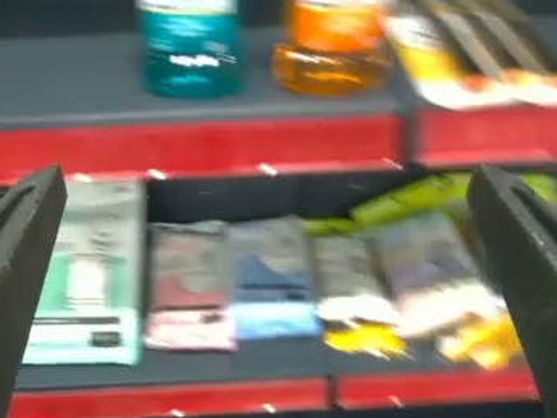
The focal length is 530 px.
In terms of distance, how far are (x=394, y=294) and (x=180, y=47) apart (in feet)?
1.65

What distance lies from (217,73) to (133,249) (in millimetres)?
361

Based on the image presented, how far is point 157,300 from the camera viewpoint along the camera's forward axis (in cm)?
69.7

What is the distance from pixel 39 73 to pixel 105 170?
4.59 inches

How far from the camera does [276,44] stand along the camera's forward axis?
462mm

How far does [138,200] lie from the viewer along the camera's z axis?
2.275 feet

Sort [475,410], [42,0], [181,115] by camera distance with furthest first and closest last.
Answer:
1. [475,410]
2. [42,0]
3. [181,115]

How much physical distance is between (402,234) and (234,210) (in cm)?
24.9

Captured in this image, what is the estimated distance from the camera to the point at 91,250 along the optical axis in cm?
67.2

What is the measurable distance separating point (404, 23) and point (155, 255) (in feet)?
1.47

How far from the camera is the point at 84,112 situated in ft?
1.24

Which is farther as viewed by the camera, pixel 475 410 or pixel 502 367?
pixel 475 410

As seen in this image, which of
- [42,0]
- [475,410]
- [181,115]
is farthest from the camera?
[475,410]

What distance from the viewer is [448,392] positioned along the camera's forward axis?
74.2cm

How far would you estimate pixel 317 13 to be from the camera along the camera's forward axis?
0.37 metres

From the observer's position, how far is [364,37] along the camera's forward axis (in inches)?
15.14

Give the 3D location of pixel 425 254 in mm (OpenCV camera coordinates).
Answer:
(200, 61, 759)

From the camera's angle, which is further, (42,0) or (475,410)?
(475,410)

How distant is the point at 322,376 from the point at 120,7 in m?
0.50

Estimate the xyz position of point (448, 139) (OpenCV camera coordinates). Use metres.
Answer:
(0.127, -0.053, 0.418)

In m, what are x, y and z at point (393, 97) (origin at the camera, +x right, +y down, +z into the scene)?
(0.084, -0.084, 0.407)

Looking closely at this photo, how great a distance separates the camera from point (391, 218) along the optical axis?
823 mm

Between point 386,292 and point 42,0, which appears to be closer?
point 42,0
